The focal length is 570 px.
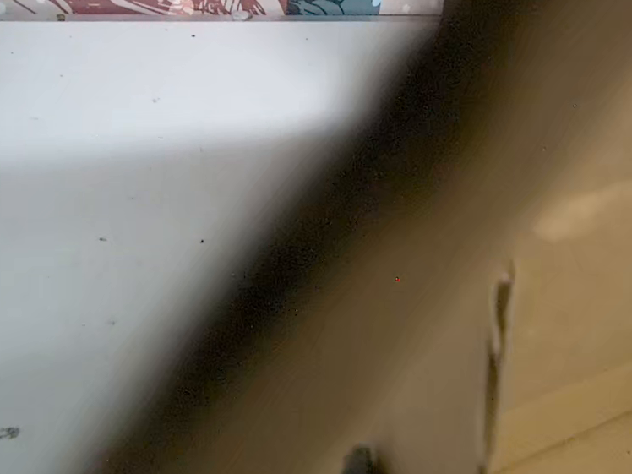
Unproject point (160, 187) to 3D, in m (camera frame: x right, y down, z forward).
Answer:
(-0.080, -0.027, 0.319)

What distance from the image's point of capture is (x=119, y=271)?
0.938 feet

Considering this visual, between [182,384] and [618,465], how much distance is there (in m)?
0.198

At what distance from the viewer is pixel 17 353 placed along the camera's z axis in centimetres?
25.8

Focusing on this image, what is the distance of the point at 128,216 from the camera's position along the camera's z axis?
1.002 feet

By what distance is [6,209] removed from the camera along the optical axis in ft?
0.977

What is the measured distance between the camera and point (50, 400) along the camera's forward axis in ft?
0.815

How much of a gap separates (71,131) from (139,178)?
50mm

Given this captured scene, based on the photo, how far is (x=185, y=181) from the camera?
1.066 feet

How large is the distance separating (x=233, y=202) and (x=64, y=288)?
0.087 metres

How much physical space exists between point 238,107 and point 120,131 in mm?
70

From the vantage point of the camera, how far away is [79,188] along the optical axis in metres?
0.312

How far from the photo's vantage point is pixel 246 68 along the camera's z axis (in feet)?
1.289

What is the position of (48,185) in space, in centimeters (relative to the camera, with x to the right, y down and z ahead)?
(-13.1, -2.7, 31.1)

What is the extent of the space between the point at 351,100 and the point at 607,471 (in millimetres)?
253

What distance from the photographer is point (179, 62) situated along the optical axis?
38.5 cm

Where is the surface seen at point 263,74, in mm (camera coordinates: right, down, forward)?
(-34, -106, 390)
